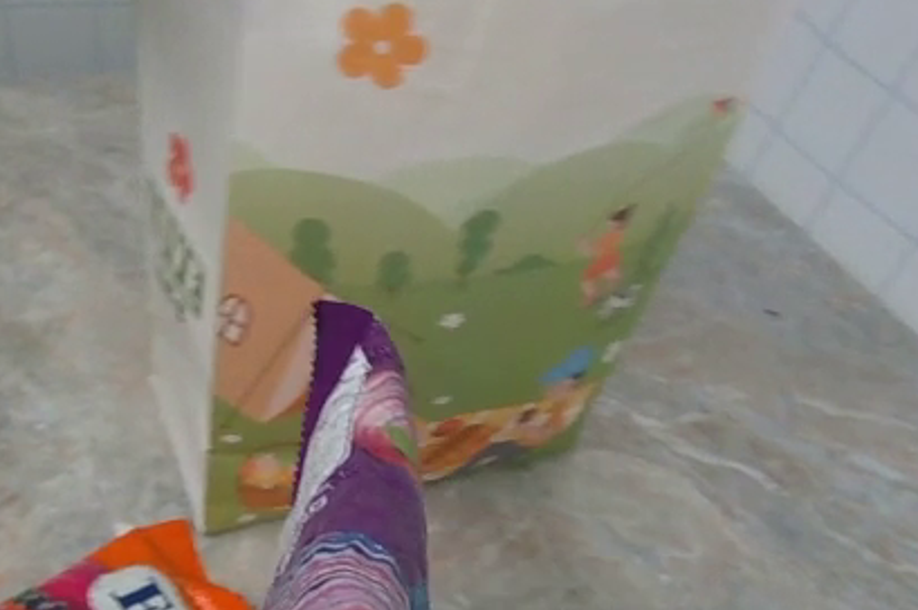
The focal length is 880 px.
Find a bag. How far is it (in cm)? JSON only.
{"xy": [443, 97], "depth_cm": 26.9}
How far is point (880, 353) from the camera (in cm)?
57.6
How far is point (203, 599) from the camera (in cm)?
37.9
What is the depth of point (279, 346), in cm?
33.5
